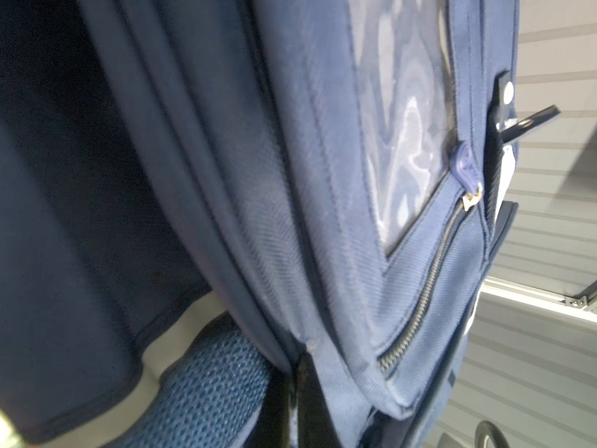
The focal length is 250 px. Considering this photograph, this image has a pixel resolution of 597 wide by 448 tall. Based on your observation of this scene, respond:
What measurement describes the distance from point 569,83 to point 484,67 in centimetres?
36.7

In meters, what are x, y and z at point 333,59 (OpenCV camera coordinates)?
(0.007, -0.033, 0.054)

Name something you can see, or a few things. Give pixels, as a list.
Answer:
- backpack (359, 194)

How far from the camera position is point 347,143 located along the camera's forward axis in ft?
0.21

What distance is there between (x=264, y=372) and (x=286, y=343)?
1.3cm

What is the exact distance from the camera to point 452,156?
0.14m

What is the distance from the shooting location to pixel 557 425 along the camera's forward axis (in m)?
0.59

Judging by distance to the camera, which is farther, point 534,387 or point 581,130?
point 534,387

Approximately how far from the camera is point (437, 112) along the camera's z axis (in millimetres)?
128

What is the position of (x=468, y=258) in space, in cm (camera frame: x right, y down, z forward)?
(11.0, 2.0, 16.6)

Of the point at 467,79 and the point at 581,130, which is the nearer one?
the point at 467,79

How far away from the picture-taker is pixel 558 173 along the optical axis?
0.47 meters

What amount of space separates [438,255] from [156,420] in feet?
0.45

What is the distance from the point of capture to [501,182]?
0.641 feet

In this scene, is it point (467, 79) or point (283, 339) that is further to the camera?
point (467, 79)

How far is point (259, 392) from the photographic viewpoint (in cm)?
8.3

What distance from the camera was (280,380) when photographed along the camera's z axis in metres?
0.08

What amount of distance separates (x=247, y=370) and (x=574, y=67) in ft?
1.77
